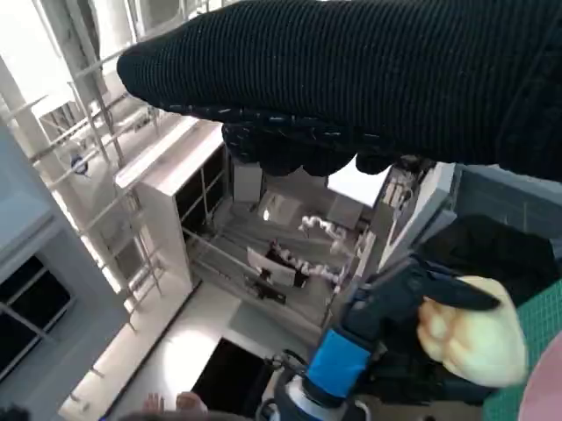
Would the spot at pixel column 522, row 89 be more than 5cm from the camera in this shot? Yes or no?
yes

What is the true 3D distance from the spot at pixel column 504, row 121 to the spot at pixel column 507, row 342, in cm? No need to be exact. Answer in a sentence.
Taking depth into account, the spot at pixel column 504, row 121 and the spot at pixel column 507, row 342 are 16cm apart.

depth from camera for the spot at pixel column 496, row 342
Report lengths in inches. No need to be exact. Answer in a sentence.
The spot at pixel column 496, row 342 sits 7in from the camera.

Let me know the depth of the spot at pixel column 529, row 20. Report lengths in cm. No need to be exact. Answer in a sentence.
The spot at pixel column 529, row 20 has a depth from the camera of 7cm.

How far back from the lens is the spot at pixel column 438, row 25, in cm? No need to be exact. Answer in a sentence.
The spot at pixel column 438, row 25 sits 8cm from the camera.

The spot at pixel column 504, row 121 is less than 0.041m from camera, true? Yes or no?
no

